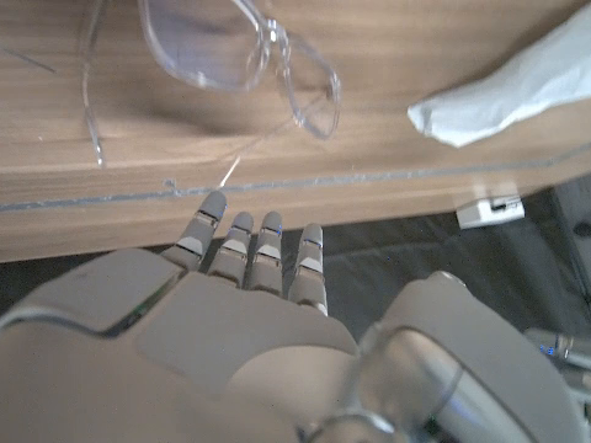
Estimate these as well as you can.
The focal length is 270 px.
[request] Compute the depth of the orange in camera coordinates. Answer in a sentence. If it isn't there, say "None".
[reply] None
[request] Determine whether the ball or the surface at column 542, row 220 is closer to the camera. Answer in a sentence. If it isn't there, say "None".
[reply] None
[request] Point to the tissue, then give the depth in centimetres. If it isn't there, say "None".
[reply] column 542, row 80, 20.2 centimeters
